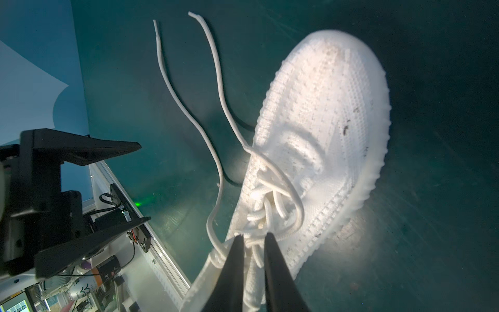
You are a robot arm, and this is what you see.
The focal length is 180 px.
Move the jaws to point at the shoe: how far each way? Report lengths in centimetres. No need to be exact.
=> Right by 4 cm, up by 3 cm.
Distance from the jaw tips to the shoe along the approach axis? Report lengths in centimetres. No need to be exact.
=> 4 cm.
